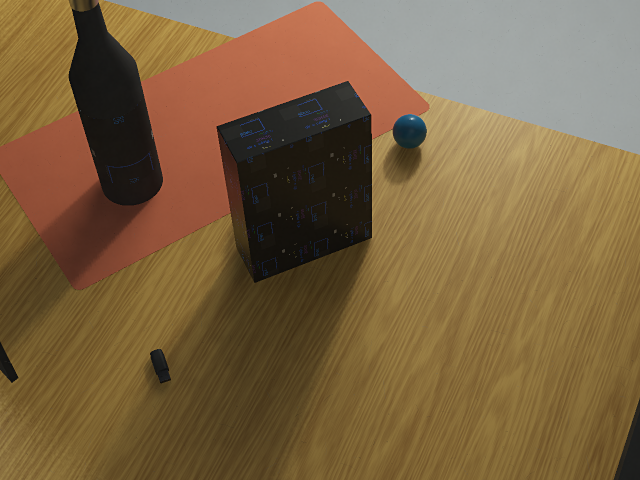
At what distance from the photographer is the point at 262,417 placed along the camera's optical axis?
3.723 feet

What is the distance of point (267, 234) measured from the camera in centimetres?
118.5

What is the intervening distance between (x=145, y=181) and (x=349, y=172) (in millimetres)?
275

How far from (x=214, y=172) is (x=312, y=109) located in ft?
0.87

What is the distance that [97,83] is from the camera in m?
1.17

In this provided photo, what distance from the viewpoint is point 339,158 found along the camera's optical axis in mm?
1142

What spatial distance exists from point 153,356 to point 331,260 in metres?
0.23

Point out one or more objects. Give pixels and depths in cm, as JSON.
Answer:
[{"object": "box", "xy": [299, 179], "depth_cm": 114.0}, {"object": "plug", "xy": [160, 365], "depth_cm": 116.7}]

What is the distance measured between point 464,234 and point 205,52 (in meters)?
0.46

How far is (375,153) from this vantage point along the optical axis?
1358 millimetres

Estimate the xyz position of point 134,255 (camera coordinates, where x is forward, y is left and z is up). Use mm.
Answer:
(1273, 218, -18)

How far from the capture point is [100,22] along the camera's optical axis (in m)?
1.13

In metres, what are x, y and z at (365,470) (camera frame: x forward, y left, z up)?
(1.093, -0.046, -0.233)

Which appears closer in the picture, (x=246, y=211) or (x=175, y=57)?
(x=246, y=211)

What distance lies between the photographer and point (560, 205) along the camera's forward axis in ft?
4.25

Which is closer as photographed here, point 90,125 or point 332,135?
point 332,135

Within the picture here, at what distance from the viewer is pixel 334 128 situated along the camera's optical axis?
1104mm

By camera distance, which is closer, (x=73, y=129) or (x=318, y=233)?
(x=318, y=233)
